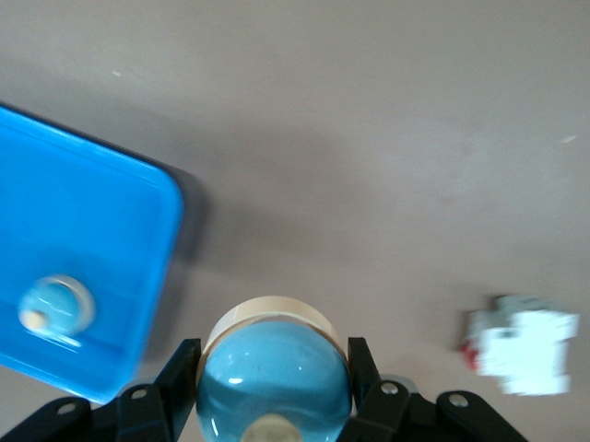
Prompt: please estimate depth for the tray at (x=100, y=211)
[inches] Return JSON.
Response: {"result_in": 14.2}

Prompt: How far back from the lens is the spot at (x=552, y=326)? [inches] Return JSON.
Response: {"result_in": 11.6}

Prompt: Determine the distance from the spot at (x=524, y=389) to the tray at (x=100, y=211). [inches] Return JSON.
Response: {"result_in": 17.0}

